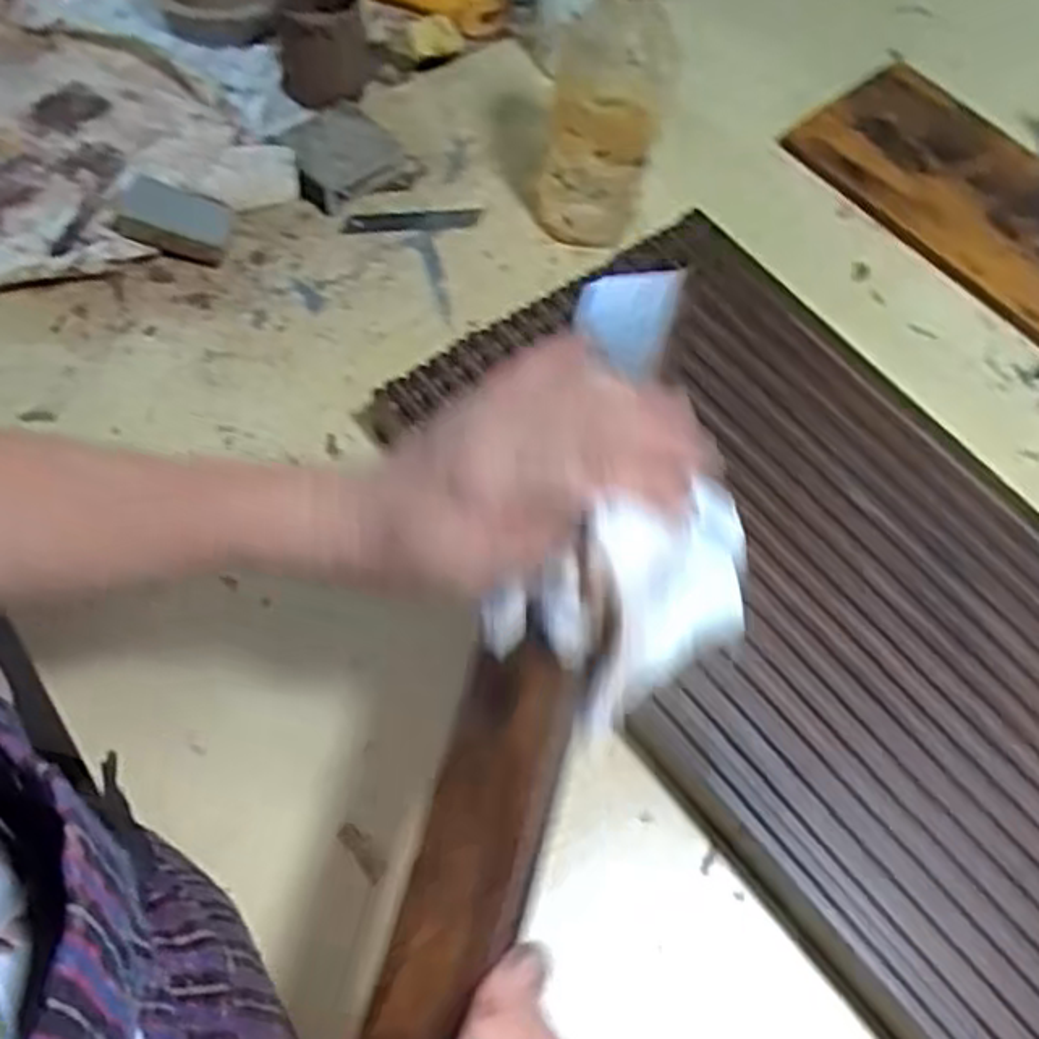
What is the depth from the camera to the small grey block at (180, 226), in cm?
71.8
